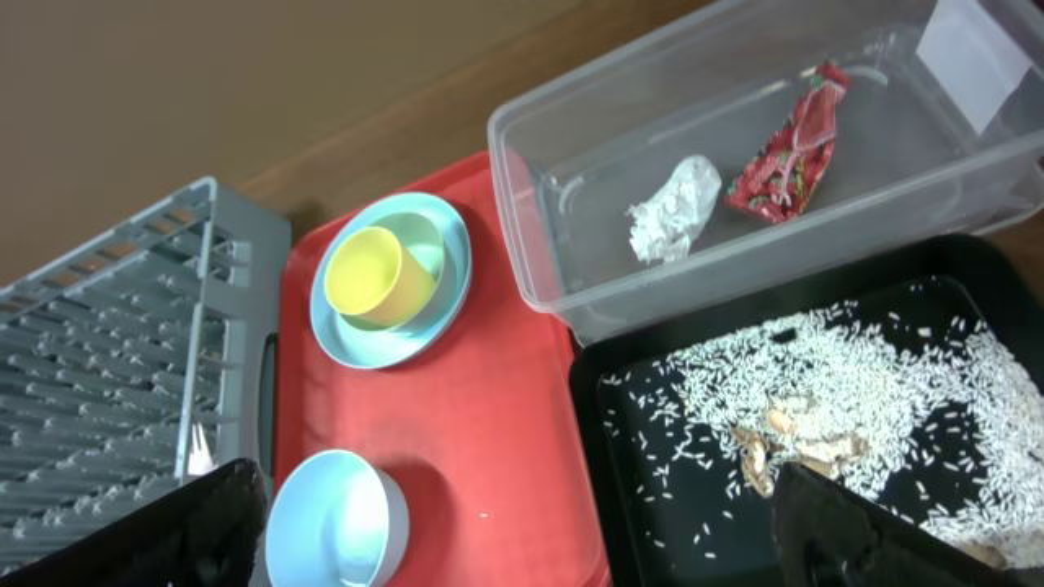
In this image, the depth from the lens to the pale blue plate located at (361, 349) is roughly 0.506 m.
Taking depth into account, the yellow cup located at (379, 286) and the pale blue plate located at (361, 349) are 0.117 m apart.
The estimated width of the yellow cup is 0.085 m.
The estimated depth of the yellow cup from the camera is 0.414 m.
